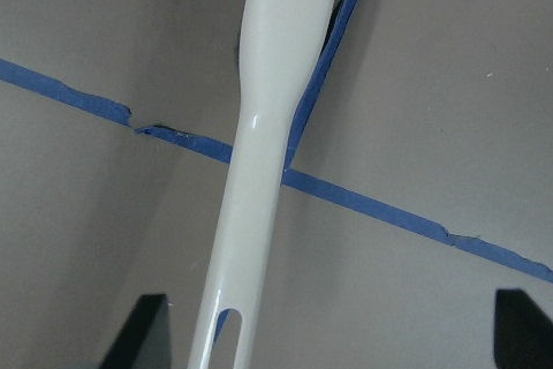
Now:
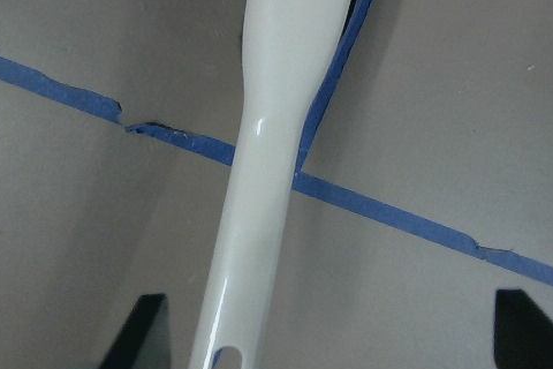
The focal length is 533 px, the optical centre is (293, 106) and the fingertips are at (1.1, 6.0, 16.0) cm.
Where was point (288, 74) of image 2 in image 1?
[279, 78]
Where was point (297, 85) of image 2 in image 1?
[287, 88]
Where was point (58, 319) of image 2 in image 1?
[71, 304]
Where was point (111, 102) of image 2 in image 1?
[122, 107]
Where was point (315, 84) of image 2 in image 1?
[302, 85]
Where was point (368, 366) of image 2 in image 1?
[352, 345]
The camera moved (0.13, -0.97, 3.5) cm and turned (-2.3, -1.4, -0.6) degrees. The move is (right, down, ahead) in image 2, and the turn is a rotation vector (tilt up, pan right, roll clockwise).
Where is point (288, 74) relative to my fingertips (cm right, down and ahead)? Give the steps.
Match in image 1: (279, 78)
Lens distortion: small
With the camera's turn undone = (279, 78) rotated by (2.3, 1.4, 0.6) degrees = (292, 56)
Parallax in y = 56 - 74 = -18 px
Pixels from centre = 56 - 106 = -50 px
Depth = (focal length * move down - pixels from centre * move ahead) / parallax = (533 * (-0.97) - (-50) * 3.5) / (-18) = (-517.01 - (-175)) / (-18) = -342.01 / (-18) = 19.0 cm
Right of the camera = (x - centre x) * depth / focal length = (288 - 293) * 19.0 / 533 = -0.2 cm
Down from the camera = (y - centre y) * depth / focal length = (74 - 106) * 19.0 / 533 = -1.1 cm
From the fingertips = (right, down, depth) - fingertips = (-0.2, -1.1, 19.0) - (1.1, 6.0, 16.0) = (-1.3, -7.1, 3.0) cm
Would closing now pinch that exact spot? no
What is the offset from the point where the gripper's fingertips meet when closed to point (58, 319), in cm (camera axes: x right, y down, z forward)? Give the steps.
Match in image 1: (71, 304)
Lens distortion: small
With the camera's turn undone = (71, 304) rotated by (2.3, 1.4, 0.6) degrees = (87, 276)
Parallax in y = 276 - 319 = -43 px
Pixels from centre = 276 - 106 = 170 px
Depth = (focal length * move down - pixels from centre * move ahead) / parallax = (533 * (-0.97) - 170 * 3.5) / (-43) = (-517.01 - 595) / (-43) = -1112.01 / (-43) = 25.9 cm
Right of the camera = (x - centre x) * depth / focal length = (58 - 293) * 25.9 / 533 = -11.4 cm
Down from the camera = (y - centre y) * depth / focal length = (319 - 106) * 25.9 / 533 = 10.4 cm
From the fingertips = (right, down, depth) - fingertips = (-11.4, 10.4, 25.9) - (1.1, 6.0, 16.0) = (-12.5, 4.4, 9.9) cm
Would closing now pinch that exact spot? no
